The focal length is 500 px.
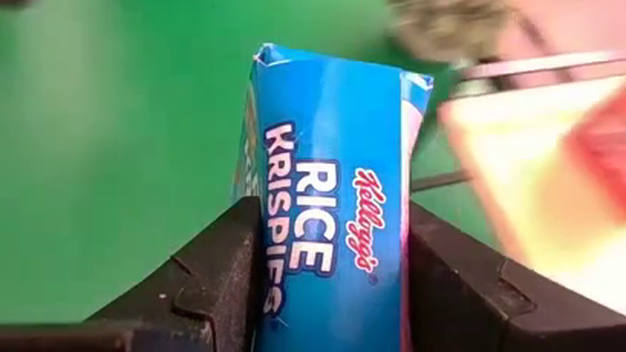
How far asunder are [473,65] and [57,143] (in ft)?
1.49

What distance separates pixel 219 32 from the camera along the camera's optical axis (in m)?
0.54

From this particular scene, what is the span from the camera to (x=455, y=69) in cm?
58.1

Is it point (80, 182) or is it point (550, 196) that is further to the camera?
point (80, 182)

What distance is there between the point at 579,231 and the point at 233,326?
31.2 cm

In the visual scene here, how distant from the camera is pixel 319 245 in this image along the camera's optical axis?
0.09m

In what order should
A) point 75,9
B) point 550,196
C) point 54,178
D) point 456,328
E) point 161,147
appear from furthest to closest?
point 75,9, point 161,147, point 54,178, point 550,196, point 456,328

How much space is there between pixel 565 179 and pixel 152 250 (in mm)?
316

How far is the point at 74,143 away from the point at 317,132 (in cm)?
41.0

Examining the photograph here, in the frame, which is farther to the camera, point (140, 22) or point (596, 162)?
point (140, 22)

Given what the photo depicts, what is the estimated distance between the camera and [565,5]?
2.05 metres

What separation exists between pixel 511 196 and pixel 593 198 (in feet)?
0.20

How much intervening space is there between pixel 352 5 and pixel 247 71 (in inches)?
6.84

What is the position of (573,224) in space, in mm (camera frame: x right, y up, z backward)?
(166, -30, -330)

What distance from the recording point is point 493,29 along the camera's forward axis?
0.49 m

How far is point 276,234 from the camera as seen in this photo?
90 mm

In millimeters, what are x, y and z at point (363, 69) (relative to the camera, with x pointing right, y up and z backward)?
(10, 21, -98)

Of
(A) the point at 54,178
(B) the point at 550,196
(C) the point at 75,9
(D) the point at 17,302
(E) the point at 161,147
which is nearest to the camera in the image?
(B) the point at 550,196

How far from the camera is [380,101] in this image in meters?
0.10

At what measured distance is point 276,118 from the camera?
0.315ft

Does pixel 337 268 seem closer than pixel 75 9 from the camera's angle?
Yes

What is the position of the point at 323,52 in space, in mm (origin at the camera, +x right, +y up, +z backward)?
(11, 139, -555)

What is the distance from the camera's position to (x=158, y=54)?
507 millimetres
